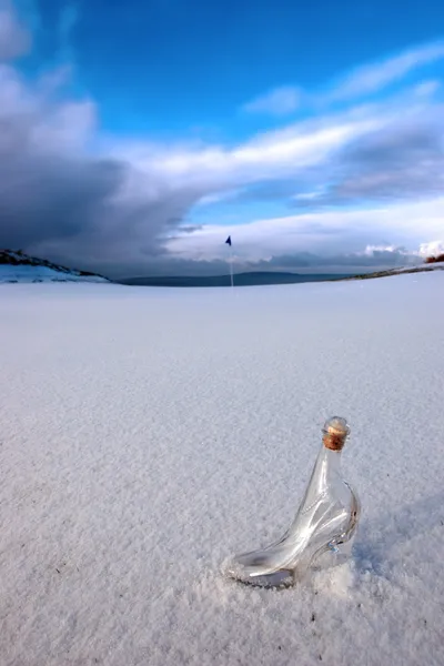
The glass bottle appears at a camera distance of 480 mm.
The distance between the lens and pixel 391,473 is 654 mm.
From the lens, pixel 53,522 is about 580 mm away.
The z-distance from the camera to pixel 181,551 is 531 mm.
